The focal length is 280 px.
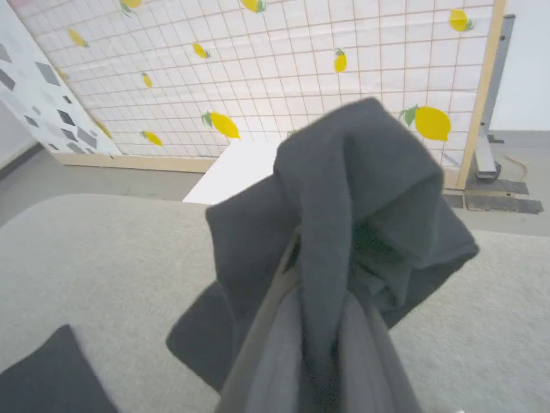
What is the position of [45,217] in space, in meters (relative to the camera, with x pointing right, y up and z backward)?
(-0.355, -0.017, -0.473)

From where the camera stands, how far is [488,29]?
460 millimetres

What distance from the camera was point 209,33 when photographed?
70.7 cm

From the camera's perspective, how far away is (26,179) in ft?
5.272

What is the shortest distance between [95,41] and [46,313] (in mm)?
865

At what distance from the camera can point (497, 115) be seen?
2.340 feet

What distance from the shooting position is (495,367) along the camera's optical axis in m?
0.161

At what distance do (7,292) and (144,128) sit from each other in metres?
0.840

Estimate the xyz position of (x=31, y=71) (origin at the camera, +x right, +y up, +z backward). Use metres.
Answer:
(-0.873, 0.483, -1.078)

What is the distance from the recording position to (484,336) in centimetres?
17.6

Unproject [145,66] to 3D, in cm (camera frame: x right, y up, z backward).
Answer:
(-37.5, 40.9, -86.3)

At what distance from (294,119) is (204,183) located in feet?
1.015

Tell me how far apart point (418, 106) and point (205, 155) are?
72.7 cm

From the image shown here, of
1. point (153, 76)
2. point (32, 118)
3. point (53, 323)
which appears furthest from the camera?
point (32, 118)

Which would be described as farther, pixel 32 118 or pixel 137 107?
pixel 32 118

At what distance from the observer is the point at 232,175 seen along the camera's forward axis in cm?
81.7

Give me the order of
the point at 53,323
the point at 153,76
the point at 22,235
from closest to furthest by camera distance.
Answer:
the point at 53,323 → the point at 22,235 → the point at 153,76

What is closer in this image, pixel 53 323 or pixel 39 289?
pixel 53 323

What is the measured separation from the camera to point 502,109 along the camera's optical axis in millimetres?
697

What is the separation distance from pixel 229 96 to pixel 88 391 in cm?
74.6

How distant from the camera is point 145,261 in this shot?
32.4 cm

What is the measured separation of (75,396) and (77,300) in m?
0.103

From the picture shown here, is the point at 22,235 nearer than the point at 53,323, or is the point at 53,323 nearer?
the point at 53,323
